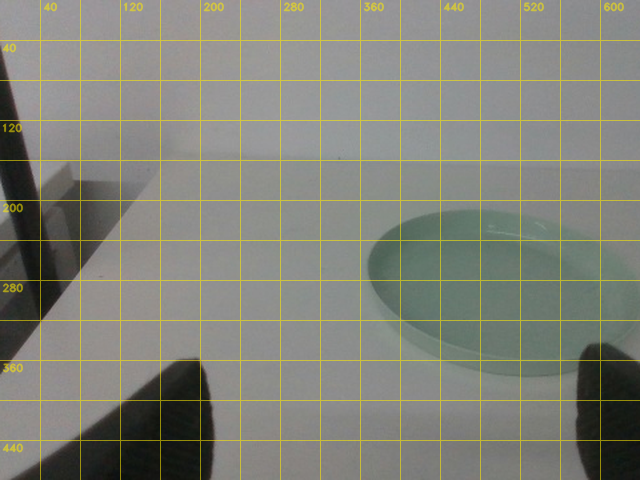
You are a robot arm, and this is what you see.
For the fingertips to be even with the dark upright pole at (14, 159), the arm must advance 268 millimetres.
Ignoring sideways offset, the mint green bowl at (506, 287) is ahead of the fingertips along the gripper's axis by 289 millimetres.
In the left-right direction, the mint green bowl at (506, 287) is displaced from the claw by 86 millimetres right.
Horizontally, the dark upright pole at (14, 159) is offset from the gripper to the left.
